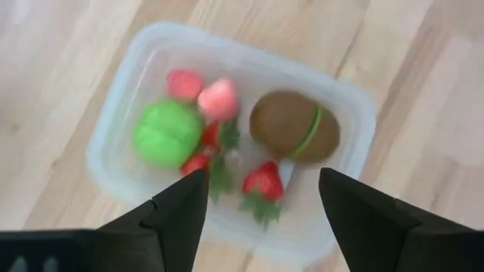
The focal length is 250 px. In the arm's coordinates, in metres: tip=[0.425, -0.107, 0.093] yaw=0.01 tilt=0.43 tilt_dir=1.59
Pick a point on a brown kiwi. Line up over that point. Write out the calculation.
Brown kiwi: at (293, 126)
Going straight down, the gripper lands at: (258, 173)
Offset right in the image ≈ 0.022 m
Offset up in the image ≈ 0.031 m
Image right, in the arm's axes = (cos(yaw), sin(yaw)) = (cos(0.01), sin(0.01)) = (1.000, 0.010)
Image up, in the arm's axes = (-sin(yaw), cos(yaw)) = (-0.010, 1.000)
Move = offset right * image right + offset up * image up = 0.022 * (1.000, 0.010) + 0.031 * (-0.010, 1.000) = (0.022, 0.031) m
Goal = tip + move = (0.425, -0.107) + (0.022, 0.031) = (0.447, -0.076) m
Length of the move = sqrt(0.022^2 + 0.031^2) = 0.038 m
Lined up already (within 0.02 m)? 0.038 >= 0.02, so no
